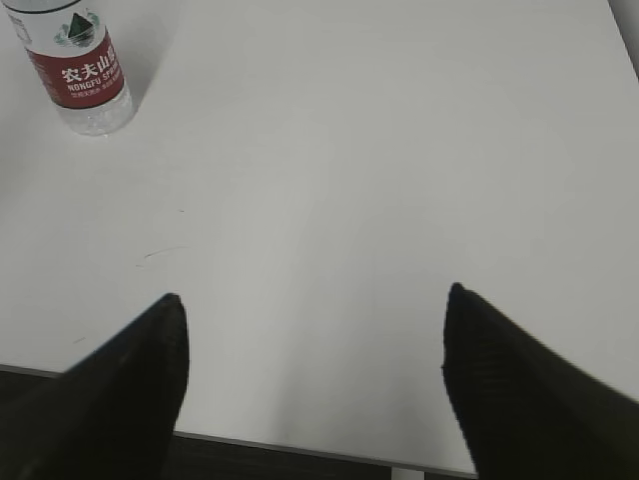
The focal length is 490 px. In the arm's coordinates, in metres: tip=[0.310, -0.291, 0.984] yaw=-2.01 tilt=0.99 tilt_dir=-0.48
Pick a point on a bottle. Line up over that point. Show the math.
Bottle: pixel (83, 70)
Going straight down, the gripper lands at: (287, 449)
Error right in the image ~ -0.167 m
Error up in the image ~ 0.265 m
Image right, in the arm's axes = (cos(yaw), sin(yaw)) = (cos(-2.01), sin(-2.01)) = (-0.425, -0.905)
Image up, in the arm's axes = (-sin(yaw), cos(yaw)) = (0.905, -0.425)
Move = error right * image right + error up * image up = -0.167 * (-0.425, -0.905) + 0.265 * (0.905, -0.425) = (0.311, 0.039) m
Goal = tip + move = (0.310, -0.291) + (0.311, 0.039) = (0.621, -0.252) m
Distance to move = sqrt(0.311**2 + 0.039**2) = 0.313 m
Lined up before the move (within 0.02 m)? 0.313 >= 0.02, so no
